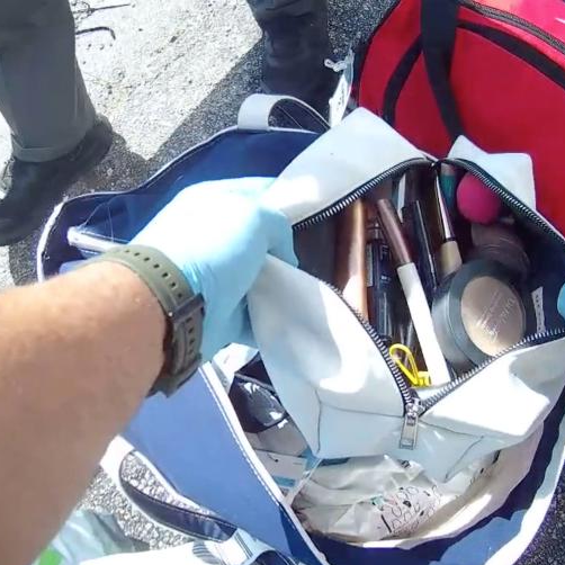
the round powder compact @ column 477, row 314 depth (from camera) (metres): 0.58
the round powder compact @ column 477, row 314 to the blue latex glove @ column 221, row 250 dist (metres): 0.18
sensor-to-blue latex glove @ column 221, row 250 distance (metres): 0.50
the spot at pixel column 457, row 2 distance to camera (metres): 0.67
